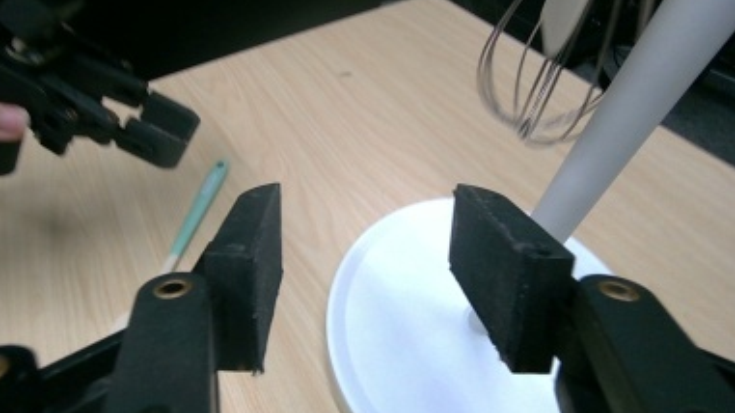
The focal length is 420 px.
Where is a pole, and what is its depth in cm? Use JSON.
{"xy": [635, 95], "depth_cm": 12.9}
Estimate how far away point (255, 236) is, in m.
0.075
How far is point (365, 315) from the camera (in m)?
0.284
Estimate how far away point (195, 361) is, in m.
0.051
